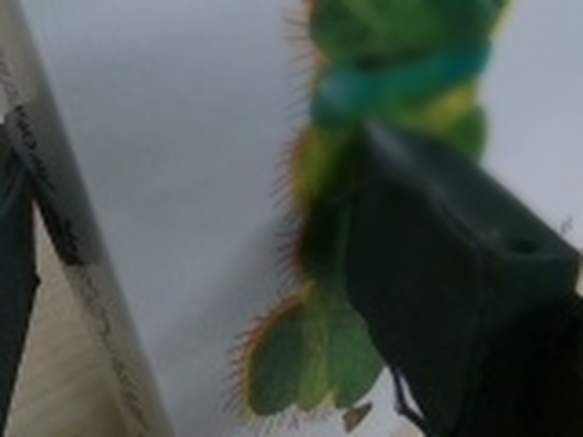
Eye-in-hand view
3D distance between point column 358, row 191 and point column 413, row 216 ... 1.2cm
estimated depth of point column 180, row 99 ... 7.5cm
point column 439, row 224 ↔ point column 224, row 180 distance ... 2.2cm
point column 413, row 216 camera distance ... 8.6cm
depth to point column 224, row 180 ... 8.4cm
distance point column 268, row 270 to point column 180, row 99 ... 2.7cm
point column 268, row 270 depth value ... 9.4cm
